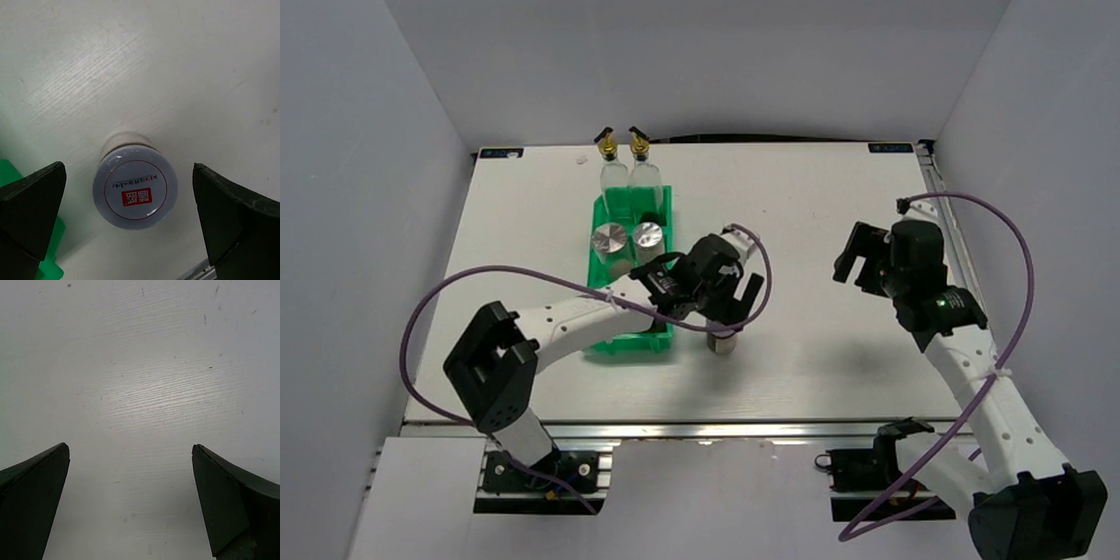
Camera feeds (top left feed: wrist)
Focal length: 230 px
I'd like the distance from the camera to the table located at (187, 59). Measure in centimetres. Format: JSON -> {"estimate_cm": 24.4}
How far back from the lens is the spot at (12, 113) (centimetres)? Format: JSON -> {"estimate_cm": 23.2}
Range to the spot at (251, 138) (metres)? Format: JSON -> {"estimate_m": 0.264}
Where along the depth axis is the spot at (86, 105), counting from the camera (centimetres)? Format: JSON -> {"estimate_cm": 23.9}
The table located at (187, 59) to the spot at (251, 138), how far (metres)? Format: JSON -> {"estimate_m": 0.116}
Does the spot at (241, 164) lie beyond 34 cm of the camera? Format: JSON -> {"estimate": false}
